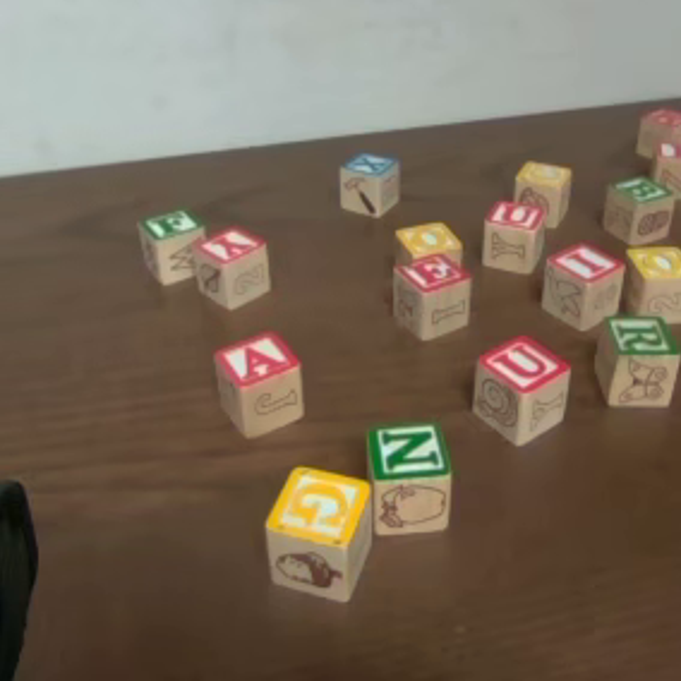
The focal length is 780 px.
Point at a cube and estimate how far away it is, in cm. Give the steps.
Pixel: (320, 533)
Endpoints: (305, 590), (333, 476)
Size in pixels = sqrt((333 - 305)**2 + (590 - 476)**2) = 117 px
Physical size ~ 4.0 cm
Depth = focal length * physical size / size in pixels = 780 * 4.0 / 117 = 26.7 cm
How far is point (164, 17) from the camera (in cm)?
56.1
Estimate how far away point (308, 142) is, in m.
0.628
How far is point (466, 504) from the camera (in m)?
0.310
